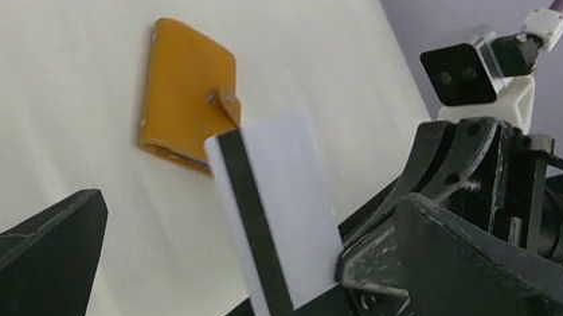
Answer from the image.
Operator: The gripper needs to line up with the card holder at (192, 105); what side-to-side move does that take? (in millimeters)
Robot: 39 millimetres to the left
Operator: Along the approach axis only, how far from the fingertips to the card holder? (in millimeters)
Robot: approx. 182 millimetres
